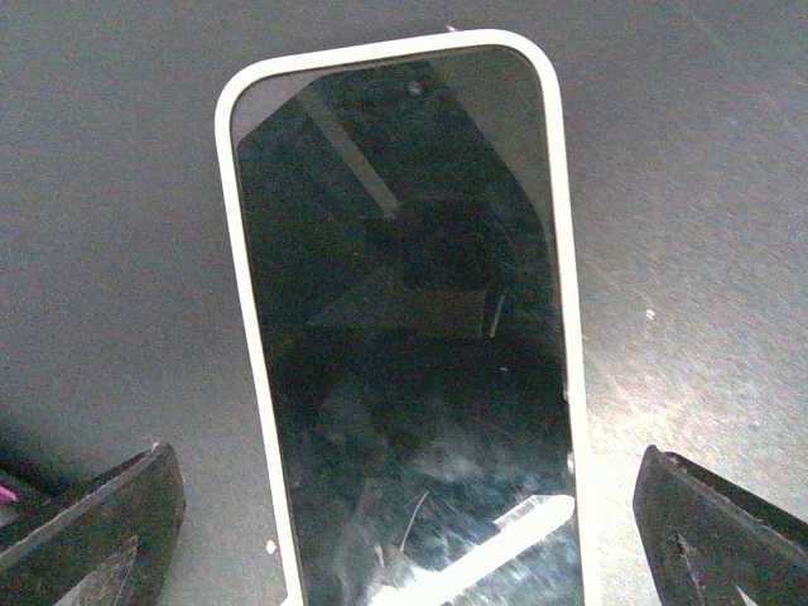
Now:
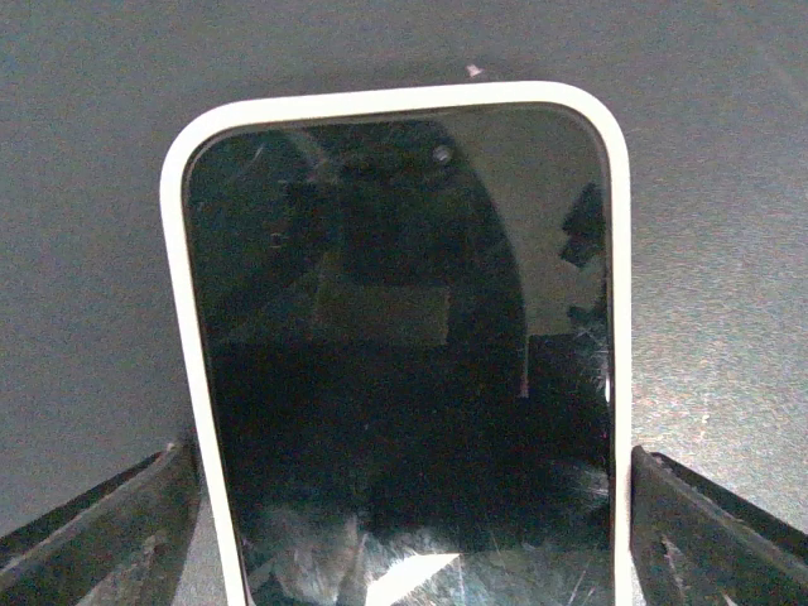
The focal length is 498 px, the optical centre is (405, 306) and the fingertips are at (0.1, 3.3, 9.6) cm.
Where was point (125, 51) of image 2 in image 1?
[195, 36]
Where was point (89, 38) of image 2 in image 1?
[170, 31]
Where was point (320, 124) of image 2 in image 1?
[329, 70]
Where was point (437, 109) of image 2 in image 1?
[411, 55]
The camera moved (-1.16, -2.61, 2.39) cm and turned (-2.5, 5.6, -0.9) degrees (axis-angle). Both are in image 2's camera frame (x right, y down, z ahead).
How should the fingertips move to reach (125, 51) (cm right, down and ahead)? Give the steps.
Match in image 1: (195, 36)
Lens distortion: small
Without the rotation = (195, 36) rotated by (2.5, -5.6, 0.9) degrees = (133, -11)
Disparity in y = -11 - 51 = -62 px
Pixels from centre = -11 - 306 = -317 px
Depth = (focal length · move down - pixels from centre · move ahead) / disparity = (498 · (-2.61) - (-317) · 2.39) / (-62) = (-1299.78 - (-757.63)) / (-62) = -542.15 / (-62) = 8.7 cm
Right of the camera ≈ -5.0 cm
Down from the camera ≈ -4.6 cm
Offset = (right, down, depth) - fingertips = (-5.0, -4.6, 8.7) - (0.1, 3.3, 9.6) = (-5.1, -7.9, -0.9) cm
If I closed now, would that point be between the fingertips? no
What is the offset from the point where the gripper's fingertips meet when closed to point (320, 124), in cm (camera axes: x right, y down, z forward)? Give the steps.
Match in image 1: (329, 70)
Lens distortion: small
Without the rotation = (329, 70) rotated by (2.5, -5.6, 0.9) degrees = (280, 36)
Disparity in y = 36 - 124 = -88 px
Pixels from centre = 36 - 306 = -270 px
Depth = (focal length · move down - pixels from centre · move ahead) / disparity = (498 · (-2.61) - (-270) · 2.39) / (-88) = (-1299.78 - (-645.3)) / (-88) = -654.48 / (-88) = 7.4 cm
Right of the camera = (x - centre x) · depth / focal length = (320 - 405) · 7.4 / 498 = -1.3 cm
Down from the camera = (y - centre y) · depth / focal length = (124 - 306) · 7.4 / 498 = -2.7 cm
Offset = (right, down, depth) - fingertips = (-1.3, -2.7, 7.4) - (0.1, 3.3, 9.6) = (-1.4, -6.0, -2.2) cm
If I closed now, would that point be between the fingertips? no
